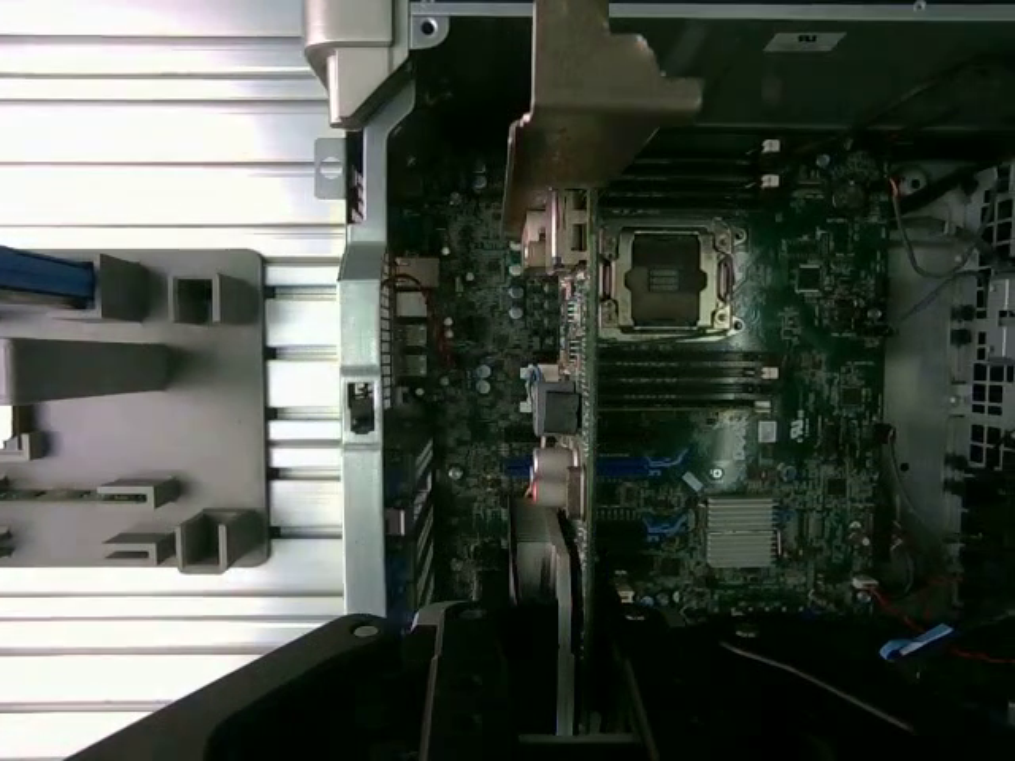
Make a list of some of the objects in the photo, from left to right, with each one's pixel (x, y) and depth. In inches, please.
blue plastic part: [22, 271]; 12.2 in
gray plastic tray: [205, 430]; 16.0 in
blue plastic part: [395, 565]; 11.2 in
blue plastic part: [616, 468]; 15.5 in
blue plastic part: [658, 528]; 15.1 in
green motherboard: [738, 471]; 15.6 in
silver heatsink: [739, 530]; 15.5 in
blue plastic part: [896, 649]; 12.4 in

